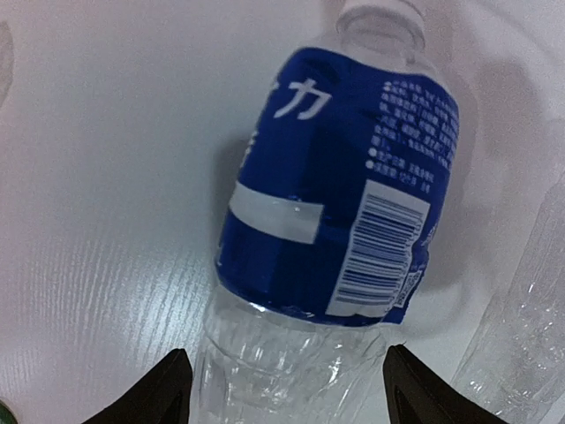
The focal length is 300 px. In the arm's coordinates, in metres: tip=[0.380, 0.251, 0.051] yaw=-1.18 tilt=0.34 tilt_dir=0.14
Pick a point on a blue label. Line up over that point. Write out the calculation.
Blue label: pixel (354, 141)
Where the gripper would land: (279, 322)
Offset right in the image: about 0.017 m
Offset up in the image: about 0.072 m
Image right, in the arm's axes = (cos(yaw), sin(yaw)) = (cos(-1.18), sin(-1.18)) = (0.381, -0.925)
Image up, in the arm's axes = (-sin(yaw), cos(yaw)) = (0.925, 0.381)
Move = offset right * image right + offset up * image up = 0.017 * (0.381, -0.925) + 0.072 * (0.925, 0.381) = (0.073, 0.012) m
Goal = tip + move = (0.380, 0.251) + (0.073, 0.012) = (0.453, 0.263) m
Length of the move = sqrt(0.073^2 + 0.012^2) = 0.074 m
Lined up to begin with (within 0.02 m)? 0.074 >= 0.02, so no
